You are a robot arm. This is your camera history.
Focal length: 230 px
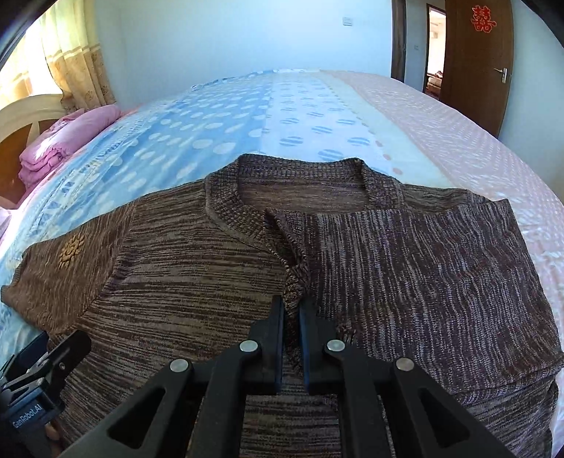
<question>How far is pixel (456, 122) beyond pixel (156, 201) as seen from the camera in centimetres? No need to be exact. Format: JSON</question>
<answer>{"estimate_cm": 17}</answer>
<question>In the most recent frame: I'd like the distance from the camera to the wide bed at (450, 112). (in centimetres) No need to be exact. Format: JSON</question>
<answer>{"estimate_cm": 45}</answer>
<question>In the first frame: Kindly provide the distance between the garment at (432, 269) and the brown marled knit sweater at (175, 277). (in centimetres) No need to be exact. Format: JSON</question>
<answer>{"estimate_cm": 18}</answer>
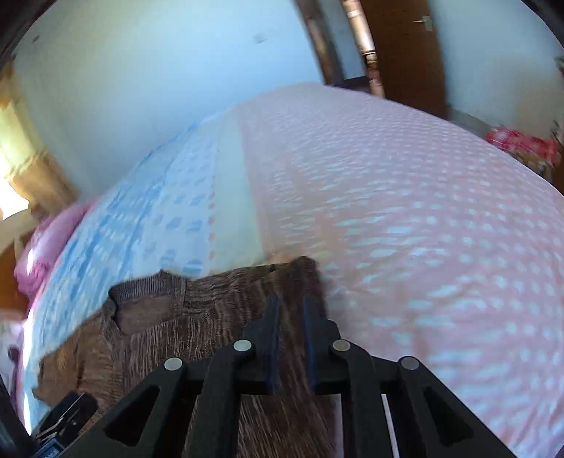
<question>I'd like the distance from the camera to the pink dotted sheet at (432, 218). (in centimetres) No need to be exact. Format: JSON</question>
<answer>{"estimate_cm": 17}</answer>
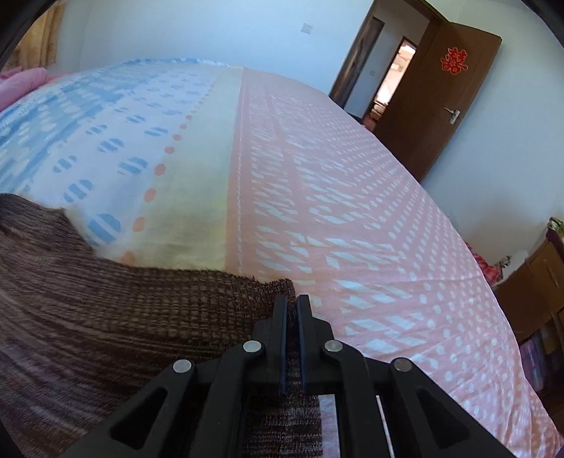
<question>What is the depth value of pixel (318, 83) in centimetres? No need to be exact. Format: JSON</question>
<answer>{"estimate_cm": 173}</answer>
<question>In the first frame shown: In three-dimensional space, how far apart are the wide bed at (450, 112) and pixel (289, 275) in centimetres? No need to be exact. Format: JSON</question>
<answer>{"estimate_cm": 69}</answer>
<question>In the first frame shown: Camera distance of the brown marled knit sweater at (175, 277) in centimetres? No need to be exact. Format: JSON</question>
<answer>{"estimate_cm": 15}</answer>
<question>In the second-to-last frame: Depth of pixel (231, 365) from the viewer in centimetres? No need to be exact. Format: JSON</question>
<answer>{"estimate_cm": 6}</answer>
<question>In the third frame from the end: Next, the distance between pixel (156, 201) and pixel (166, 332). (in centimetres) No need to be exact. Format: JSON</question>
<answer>{"estimate_cm": 14}</answer>
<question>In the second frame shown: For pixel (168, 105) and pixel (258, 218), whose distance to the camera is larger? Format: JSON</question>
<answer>{"estimate": "pixel (168, 105)"}</answer>
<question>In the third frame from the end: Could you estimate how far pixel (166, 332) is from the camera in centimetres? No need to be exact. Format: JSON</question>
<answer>{"estimate_cm": 12}</answer>
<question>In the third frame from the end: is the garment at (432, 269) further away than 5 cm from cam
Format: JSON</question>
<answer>{"estimate": true}</answer>
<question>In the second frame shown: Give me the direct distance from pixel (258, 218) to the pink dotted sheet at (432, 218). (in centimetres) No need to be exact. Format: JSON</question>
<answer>{"estimate_cm": 19}</answer>
